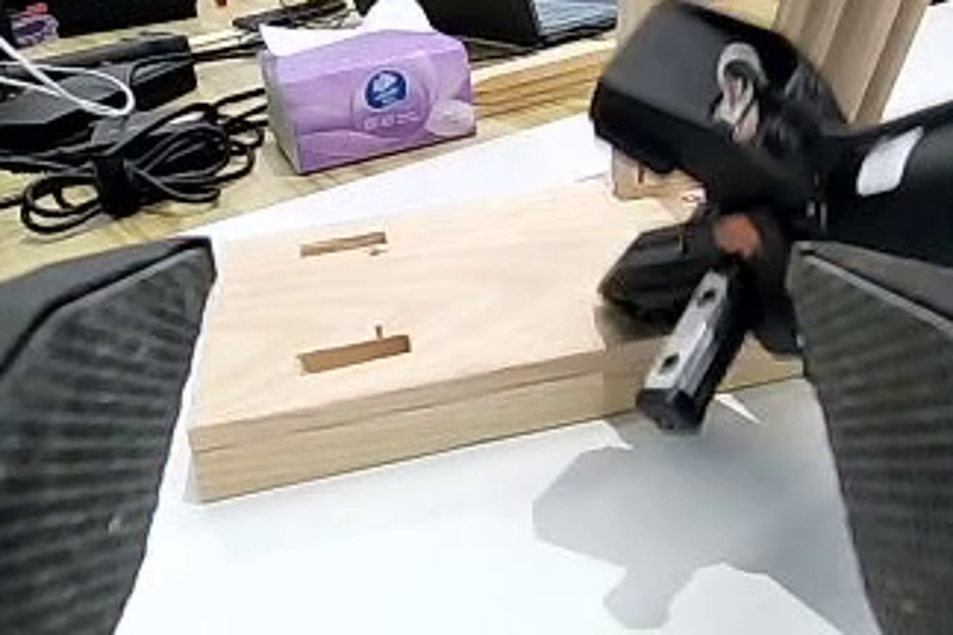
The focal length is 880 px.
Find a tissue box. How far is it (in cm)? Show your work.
Pixel: (363, 98)
Edge pixels: (271, 112), (470, 69)
Size in pixels = √((470 - 271)² + (112 - 69)²) = 204 px
Actual size ≈ 12.9 cm
Distance = focal length × actual size / size in pixels = 880 × 12.9 / 204 = 55.6 cm
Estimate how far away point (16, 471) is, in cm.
6.3
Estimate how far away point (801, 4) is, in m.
0.249
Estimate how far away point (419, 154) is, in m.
0.573
